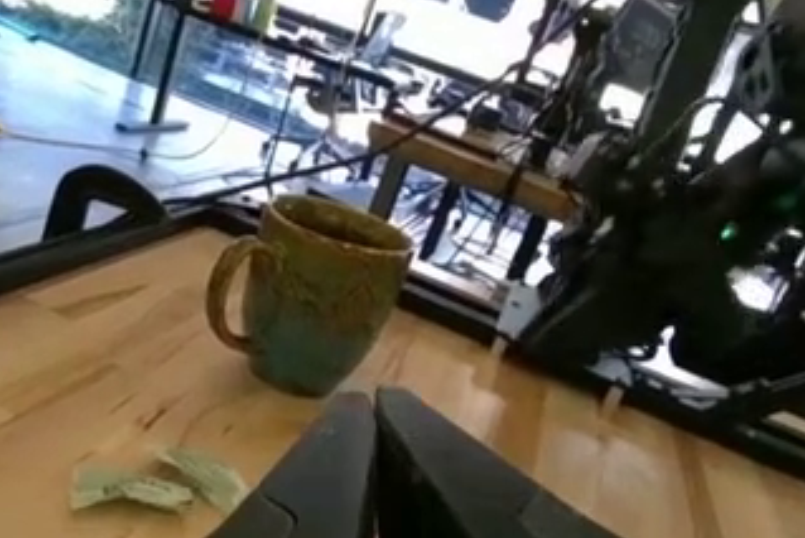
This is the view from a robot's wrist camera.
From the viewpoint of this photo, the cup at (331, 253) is 49.3 cm away.
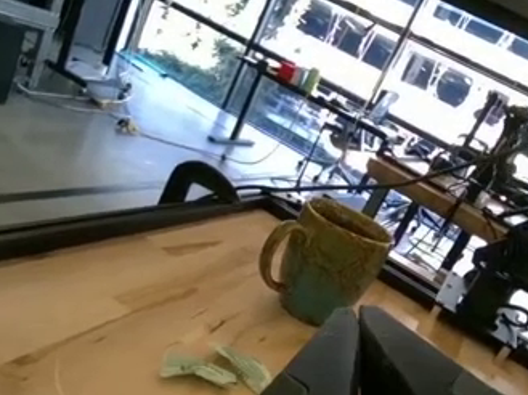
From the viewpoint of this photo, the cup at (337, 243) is 49.8 cm away.
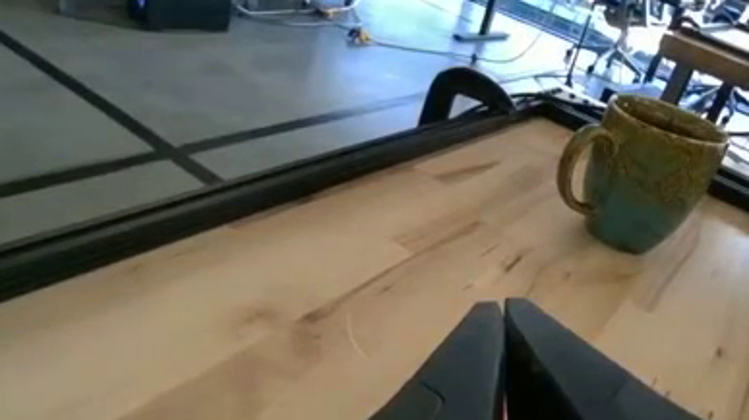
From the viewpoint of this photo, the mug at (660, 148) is 46.8 cm away.
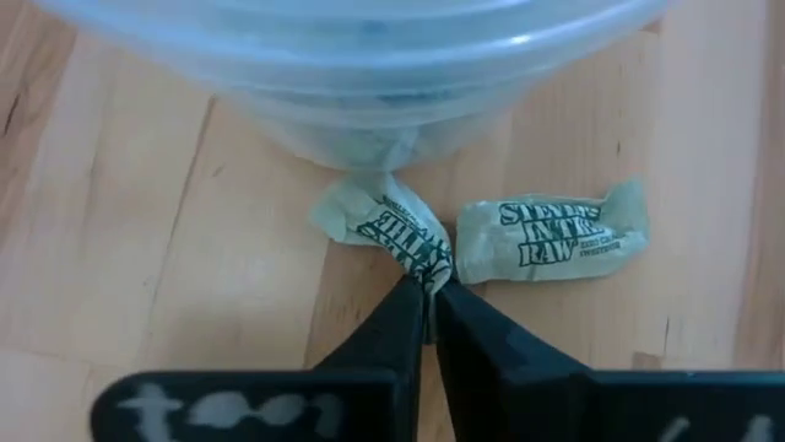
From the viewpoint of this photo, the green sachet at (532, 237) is 10.2 cm away.
